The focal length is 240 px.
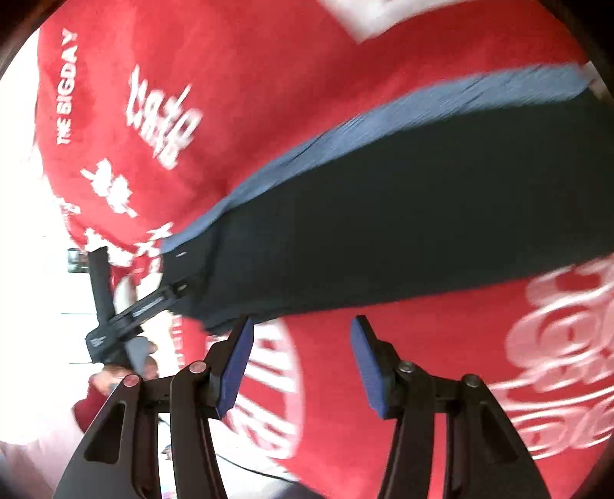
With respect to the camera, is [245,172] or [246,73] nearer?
[246,73]

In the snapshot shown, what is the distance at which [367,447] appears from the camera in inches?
6.28

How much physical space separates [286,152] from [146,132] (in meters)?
0.21

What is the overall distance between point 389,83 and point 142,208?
20.29 inches

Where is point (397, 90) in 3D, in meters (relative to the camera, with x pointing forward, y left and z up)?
(0.153, -0.083, 0.147)

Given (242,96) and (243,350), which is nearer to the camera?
(243,350)

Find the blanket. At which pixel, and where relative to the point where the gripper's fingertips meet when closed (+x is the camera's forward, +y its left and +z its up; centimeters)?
(250, 95), offset (4.6, 5.0, 18.8)

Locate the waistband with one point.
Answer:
(383, 126)

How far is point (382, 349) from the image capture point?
8.5cm

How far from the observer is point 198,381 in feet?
0.23

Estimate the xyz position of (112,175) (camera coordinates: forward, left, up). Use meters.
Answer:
(0.329, 0.380, 0.167)

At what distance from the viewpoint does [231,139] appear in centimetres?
23.4

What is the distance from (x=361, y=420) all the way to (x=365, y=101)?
29.2 cm

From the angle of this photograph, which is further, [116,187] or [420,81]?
[116,187]

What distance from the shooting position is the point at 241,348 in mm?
98

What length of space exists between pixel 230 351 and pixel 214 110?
9.24 inches

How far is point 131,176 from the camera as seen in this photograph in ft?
1.07

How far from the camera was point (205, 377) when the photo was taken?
0.07 meters

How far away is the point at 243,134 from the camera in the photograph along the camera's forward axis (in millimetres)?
227
